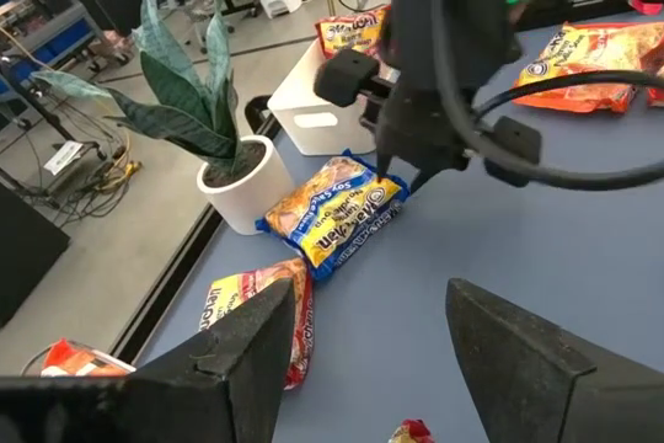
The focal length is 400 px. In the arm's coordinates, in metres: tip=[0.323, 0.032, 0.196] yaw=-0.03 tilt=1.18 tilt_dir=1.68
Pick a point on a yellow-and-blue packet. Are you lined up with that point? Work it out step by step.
Yellow-and-blue packet: at (338, 208)
Where the gripper would land if it went straight down: below the image
Error right in the image ≈ -0.063 m
Error up in the image ≈ 0.240 m
Image right, in the arm's axes = (cos(yaw), sin(yaw)) = (cos(-0.03), sin(-0.03)) = (1.000, -0.030)
Image up, in the arm's axes = (-sin(yaw), cos(yaw)) = (0.030, 1.000)
Move = error right × image right + error up × image up = -0.063 × (1.000, -0.030) + 0.240 × (0.030, 1.000) = (-0.056, 0.242) m
New position = tip + move = (0.323, 0.032) + (-0.056, 0.242) = (0.267, 0.274) m
Distance to move = √((-0.056)² + 0.242²) = 0.248 m
Lined up (within 0.02 m)? 0.248 ≥ 0.02, so no
